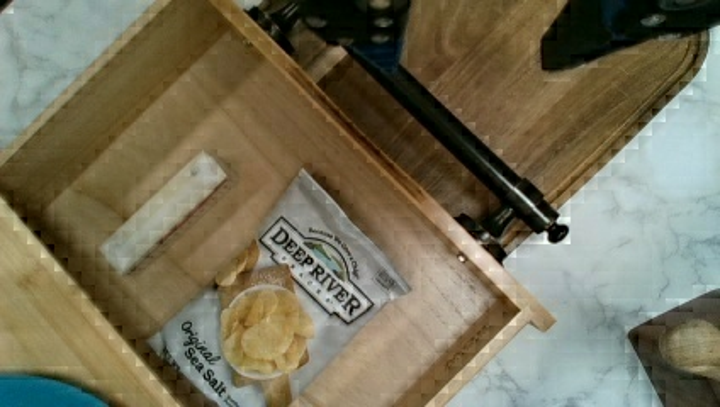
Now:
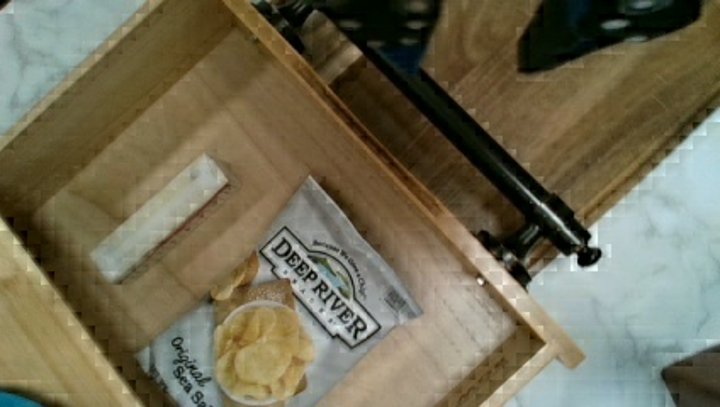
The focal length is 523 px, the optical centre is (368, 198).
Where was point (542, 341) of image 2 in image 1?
[518, 309]
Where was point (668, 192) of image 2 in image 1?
[630, 173]
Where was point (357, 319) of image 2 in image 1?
[352, 298]
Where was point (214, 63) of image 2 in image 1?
[208, 65]
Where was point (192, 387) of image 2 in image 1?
[203, 366]
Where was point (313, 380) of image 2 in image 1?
[314, 354]
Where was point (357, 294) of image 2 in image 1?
[351, 275]
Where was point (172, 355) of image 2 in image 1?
[182, 338]
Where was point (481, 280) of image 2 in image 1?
[462, 258]
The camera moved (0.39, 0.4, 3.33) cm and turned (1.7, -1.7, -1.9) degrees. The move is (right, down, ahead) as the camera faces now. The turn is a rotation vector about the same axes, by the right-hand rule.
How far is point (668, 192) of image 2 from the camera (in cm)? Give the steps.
Match in image 1: (630, 173)
Lens distortion: small
Corrected for the turn = (630, 173) rotated by (-1.7, 1.7, 1.9) degrees = (650, 197)
Parallax in x = 650 - 668 = -18 px
Pixels from centre = 650 - 368 = 282 px
Depth = (focal length × move right - pixels from centre × move ahead) / parallax = (523 × 0.39 - 282 × 3.33) / (-18) = (203.97 - 939.06) / (-18) = -735.09 / (-18) = 40.8 cm
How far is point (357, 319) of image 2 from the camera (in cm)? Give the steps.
Match in image 1: (352, 298)
Lens distortion: small
Corrected for the turn = (352, 298) rotated by (-1.7, 1.7, 1.9) degrees = (364, 314)
Parallax in x = 364 - 357 = 7 px, too small to triangulate
Depth ≈ 35.9 cm
